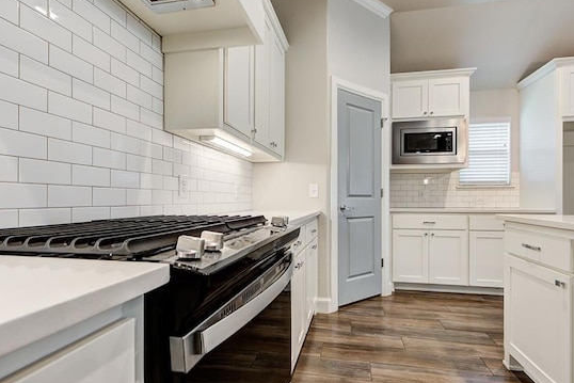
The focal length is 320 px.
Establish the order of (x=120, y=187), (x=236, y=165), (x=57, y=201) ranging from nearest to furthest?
(x=57, y=201) → (x=120, y=187) → (x=236, y=165)

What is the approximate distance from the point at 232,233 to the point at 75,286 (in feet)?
1.92

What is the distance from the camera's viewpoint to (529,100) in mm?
3663

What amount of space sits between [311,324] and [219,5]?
7.08 feet

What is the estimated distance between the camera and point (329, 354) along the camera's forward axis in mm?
1946

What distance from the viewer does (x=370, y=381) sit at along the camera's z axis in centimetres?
164

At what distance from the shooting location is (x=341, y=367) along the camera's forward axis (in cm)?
179

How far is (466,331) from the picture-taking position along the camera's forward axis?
227 centimetres

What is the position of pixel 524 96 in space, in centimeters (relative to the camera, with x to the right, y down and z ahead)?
(290, -115, 377)

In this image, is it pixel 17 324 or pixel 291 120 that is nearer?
pixel 17 324

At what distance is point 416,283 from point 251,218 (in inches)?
106

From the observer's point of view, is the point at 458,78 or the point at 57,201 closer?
the point at 57,201

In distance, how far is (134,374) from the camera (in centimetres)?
47

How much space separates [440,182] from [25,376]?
13.8 feet

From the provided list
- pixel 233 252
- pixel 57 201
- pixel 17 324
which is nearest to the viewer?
pixel 17 324

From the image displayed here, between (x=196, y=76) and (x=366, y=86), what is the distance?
1938 millimetres

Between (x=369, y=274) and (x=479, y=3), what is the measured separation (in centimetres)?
289

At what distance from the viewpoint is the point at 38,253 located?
0.61 meters

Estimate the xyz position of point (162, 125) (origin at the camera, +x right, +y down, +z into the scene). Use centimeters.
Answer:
(-61, -33, 165)

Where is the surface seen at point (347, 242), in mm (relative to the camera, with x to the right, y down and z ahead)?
(556, 470, 2866)

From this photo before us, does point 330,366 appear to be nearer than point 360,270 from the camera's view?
Yes

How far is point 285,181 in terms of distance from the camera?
286cm

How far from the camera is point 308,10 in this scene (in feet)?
9.42
